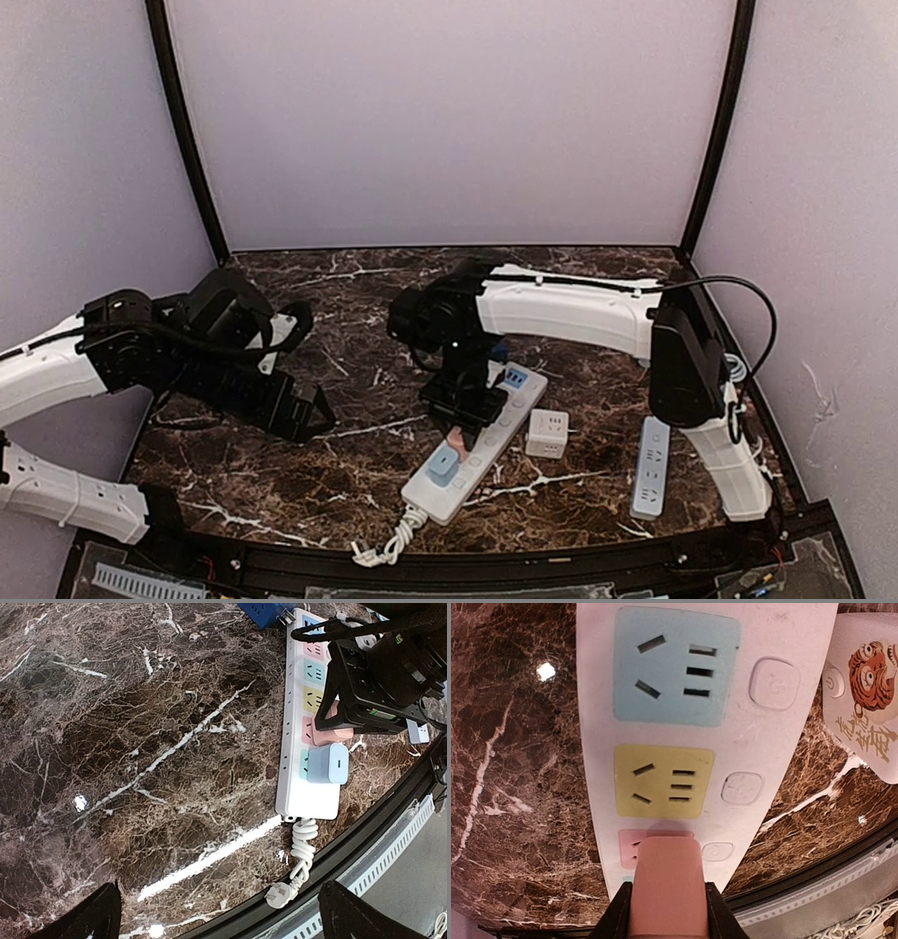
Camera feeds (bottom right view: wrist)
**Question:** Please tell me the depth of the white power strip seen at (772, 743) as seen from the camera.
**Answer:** From where the picture was taken, the white power strip seen at (772, 743) is about 0.075 m away.

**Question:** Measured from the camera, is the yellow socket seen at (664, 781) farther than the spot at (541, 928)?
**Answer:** no

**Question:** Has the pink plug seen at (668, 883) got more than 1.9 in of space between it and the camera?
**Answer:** yes

